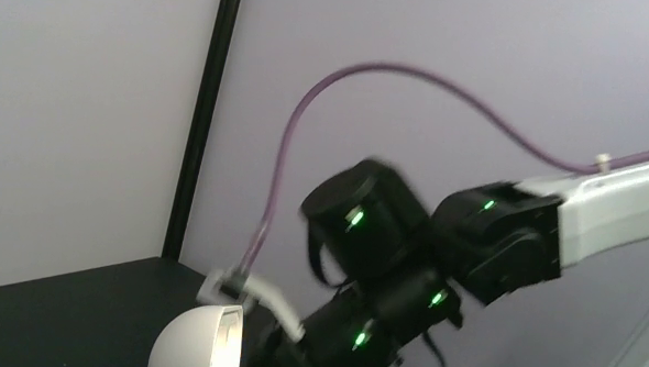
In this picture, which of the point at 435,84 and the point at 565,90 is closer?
the point at 565,90

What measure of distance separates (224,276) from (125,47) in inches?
23.44

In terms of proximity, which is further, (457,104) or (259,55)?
(259,55)

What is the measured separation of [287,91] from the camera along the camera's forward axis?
0.905 m

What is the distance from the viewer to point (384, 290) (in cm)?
31.9

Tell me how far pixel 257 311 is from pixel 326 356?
57 millimetres

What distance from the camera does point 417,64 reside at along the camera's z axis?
811 millimetres

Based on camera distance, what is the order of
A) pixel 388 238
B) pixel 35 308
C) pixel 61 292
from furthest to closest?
1. pixel 61 292
2. pixel 35 308
3. pixel 388 238

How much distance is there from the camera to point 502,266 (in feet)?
1.009

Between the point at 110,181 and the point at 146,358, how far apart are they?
13.97 inches

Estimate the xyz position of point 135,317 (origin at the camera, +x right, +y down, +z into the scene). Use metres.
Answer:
(-0.290, 0.205, 0.703)

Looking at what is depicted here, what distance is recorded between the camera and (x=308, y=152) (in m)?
0.888

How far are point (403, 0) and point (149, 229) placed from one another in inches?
25.33

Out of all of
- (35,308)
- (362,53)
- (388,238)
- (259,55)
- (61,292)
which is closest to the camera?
(388,238)

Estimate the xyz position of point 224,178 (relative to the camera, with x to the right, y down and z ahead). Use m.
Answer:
(-0.205, -0.010, 0.965)

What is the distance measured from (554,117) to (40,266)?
0.837 metres

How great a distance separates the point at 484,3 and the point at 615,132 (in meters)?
0.268

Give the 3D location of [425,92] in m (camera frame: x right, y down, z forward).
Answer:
(0.162, -0.148, 0.806)

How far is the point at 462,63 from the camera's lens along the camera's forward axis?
78.4 centimetres

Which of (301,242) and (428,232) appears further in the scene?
(301,242)

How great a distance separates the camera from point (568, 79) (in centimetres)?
72.8

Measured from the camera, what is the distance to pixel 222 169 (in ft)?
3.179

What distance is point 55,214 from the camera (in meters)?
0.741
